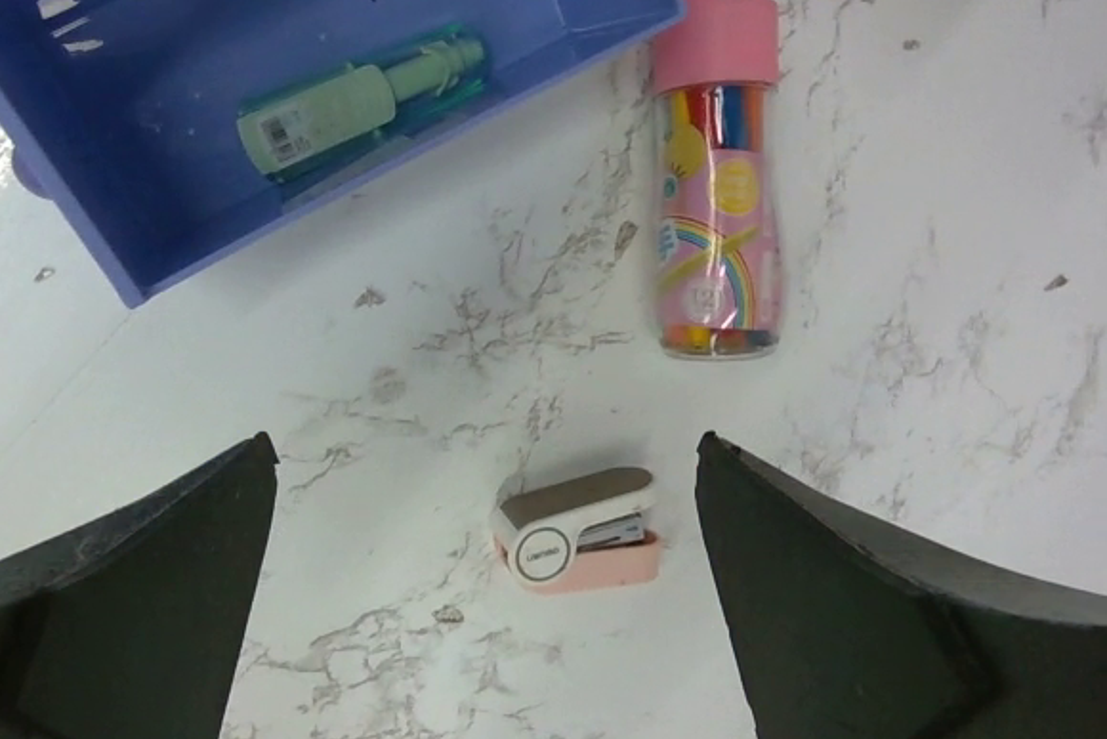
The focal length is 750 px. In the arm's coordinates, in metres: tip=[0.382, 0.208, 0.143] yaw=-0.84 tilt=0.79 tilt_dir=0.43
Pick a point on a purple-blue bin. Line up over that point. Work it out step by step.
Purple-blue bin: at (117, 42)
Going straight down, the gripper lands at: (383, 372)
Error right in the picture ≈ -0.081 m
Error up in the picture ≈ 0.106 m
Picture right, in the arm's axes = (cos(yaw), sin(yaw)) = (cos(-0.84), sin(-0.84)) = (0.667, -0.745)
Picture up, in the arm's axes = (-sin(yaw), cos(yaw)) = (0.745, 0.667)
Move = error right × picture right + error up × picture up = -0.081 × (0.667, -0.745) + 0.106 × (0.745, 0.667) = (0.025, 0.131) m
Goal = tip + move = (0.382, 0.208) + (0.025, 0.131) = (0.407, 0.339) m
Length of the move = √(0.025² + 0.131²) = 0.133 m
Lined up before moving (within 0.02 m)? 0.133 ≥ 0.02, so no
